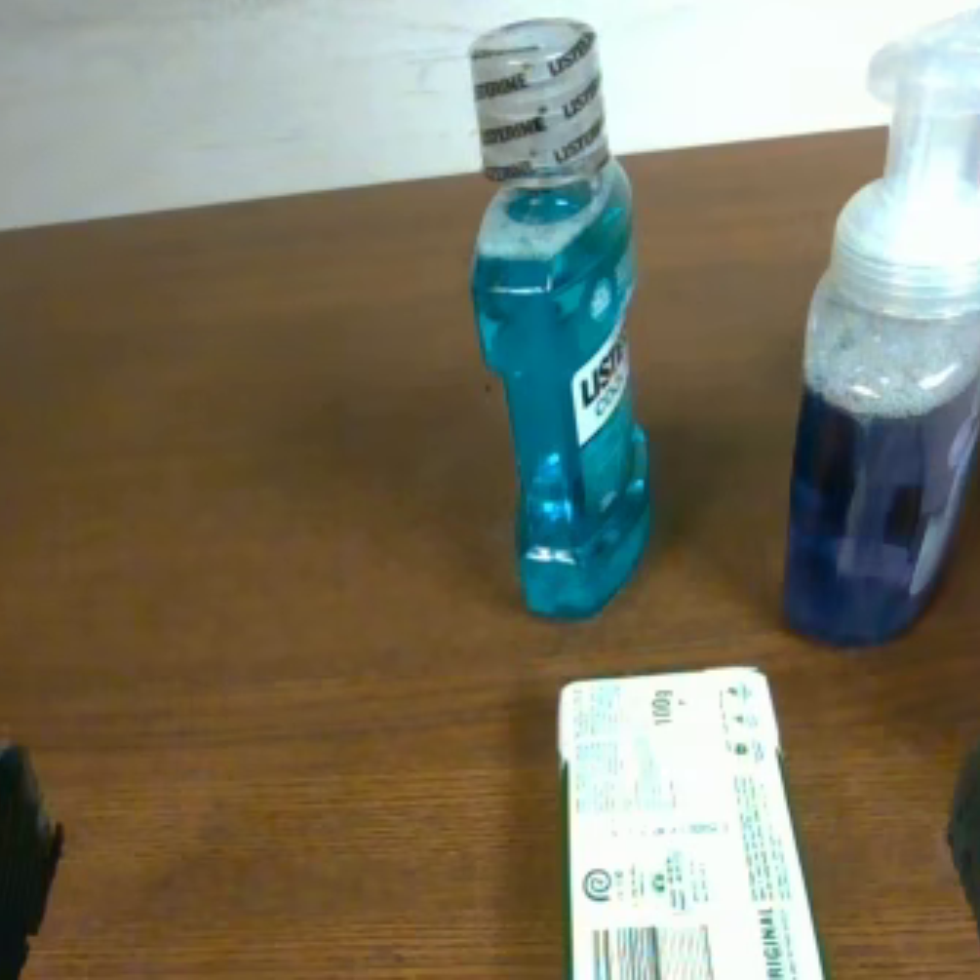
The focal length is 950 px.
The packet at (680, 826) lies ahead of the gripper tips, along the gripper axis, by 99 mm.
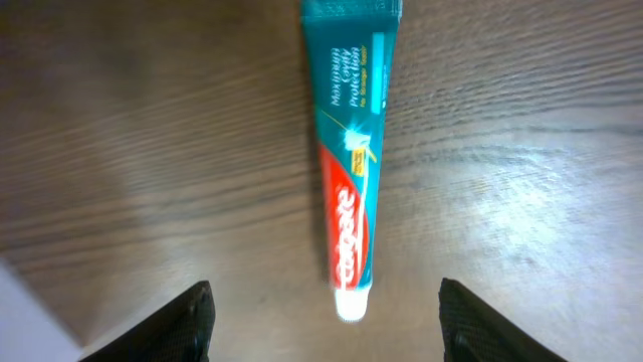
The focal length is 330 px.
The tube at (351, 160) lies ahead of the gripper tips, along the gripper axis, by 47 mm.
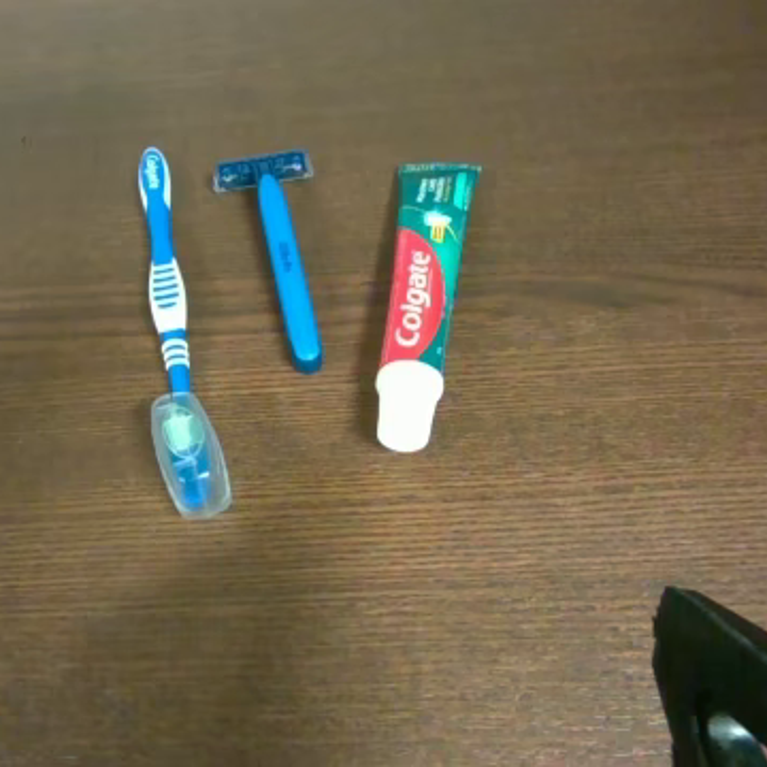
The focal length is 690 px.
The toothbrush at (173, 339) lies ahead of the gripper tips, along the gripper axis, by 161 mm.
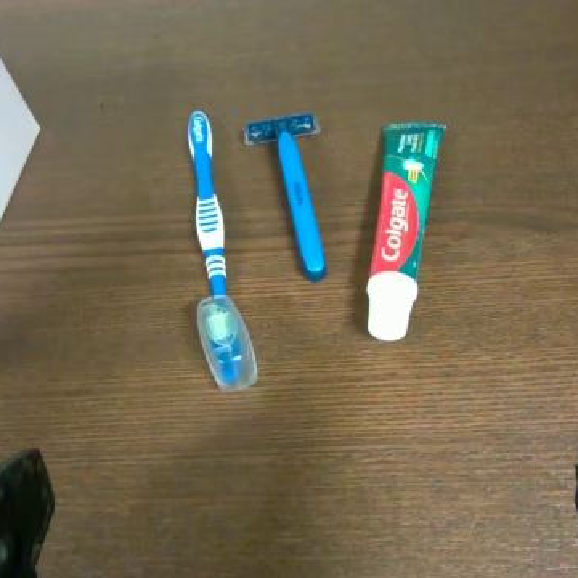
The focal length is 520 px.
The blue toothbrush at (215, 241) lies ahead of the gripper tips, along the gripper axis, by 168 mm.
